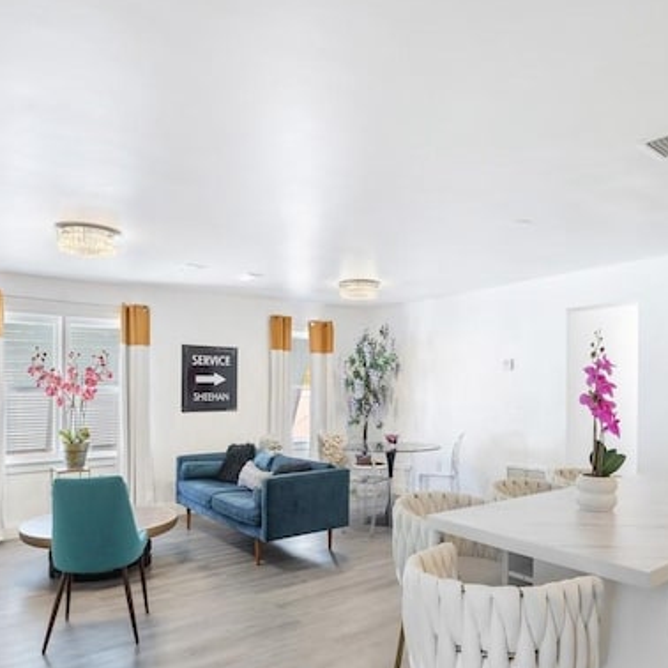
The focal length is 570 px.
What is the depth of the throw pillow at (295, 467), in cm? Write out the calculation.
Edges: (272, 471), (312, 466)
Real span ≈ 36.1 cm
Span in the image = √((312 - 272)² + (471 - 466)²) = 40 px
Distance from the camera = focal length × real span / span in the image = 570 × 36.1 / 40 = 514.4 cm
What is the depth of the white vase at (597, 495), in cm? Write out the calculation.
Edges: (576, 494), (617, 493)
Real span ≈ 15.2 cm
Span in the image = √((617 - 576)² + (494 - 493)²) = 41 px
Distance from the camera = focal length × real span / span in the image = 570 × 15.2 / 41 = 211.3 cm
